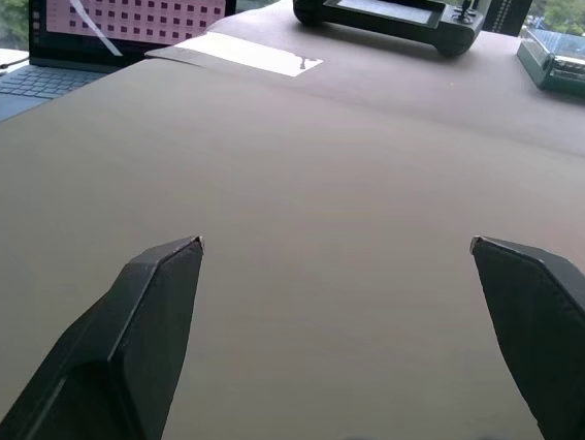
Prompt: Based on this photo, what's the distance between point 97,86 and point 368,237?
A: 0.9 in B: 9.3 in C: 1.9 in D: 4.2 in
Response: B: 9.3 in

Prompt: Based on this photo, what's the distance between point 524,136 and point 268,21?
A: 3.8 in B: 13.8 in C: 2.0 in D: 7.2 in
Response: B: 13.8 in

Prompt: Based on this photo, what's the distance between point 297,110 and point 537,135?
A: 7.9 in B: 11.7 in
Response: A: 7.9 in

